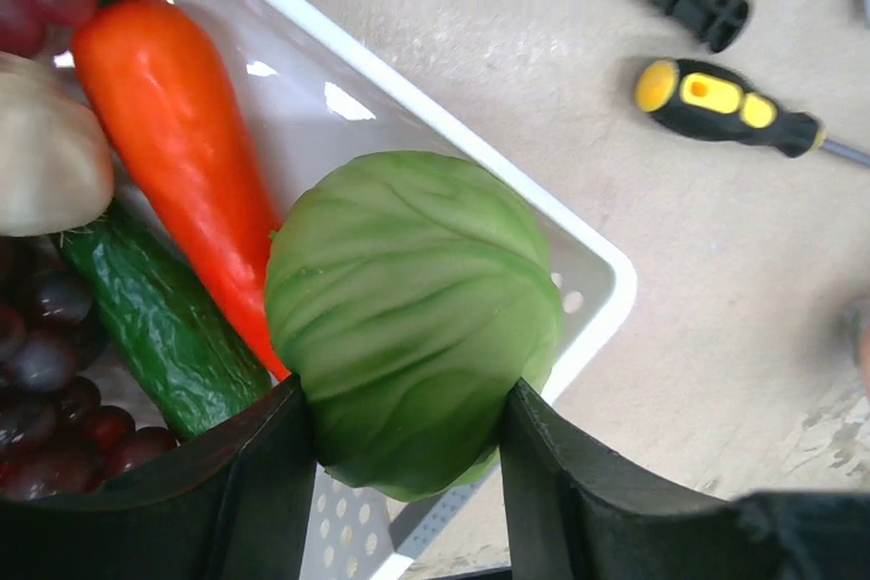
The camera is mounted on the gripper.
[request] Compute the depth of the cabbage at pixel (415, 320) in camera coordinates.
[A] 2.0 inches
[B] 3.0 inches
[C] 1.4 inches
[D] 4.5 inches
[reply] [D]
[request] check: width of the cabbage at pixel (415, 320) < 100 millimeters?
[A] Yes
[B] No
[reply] [A]
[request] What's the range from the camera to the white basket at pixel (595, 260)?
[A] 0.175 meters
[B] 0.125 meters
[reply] [A]
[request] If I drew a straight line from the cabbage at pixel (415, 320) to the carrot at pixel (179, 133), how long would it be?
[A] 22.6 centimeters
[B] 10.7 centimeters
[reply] [B]
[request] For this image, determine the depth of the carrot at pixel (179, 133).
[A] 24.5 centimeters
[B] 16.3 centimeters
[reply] [B]
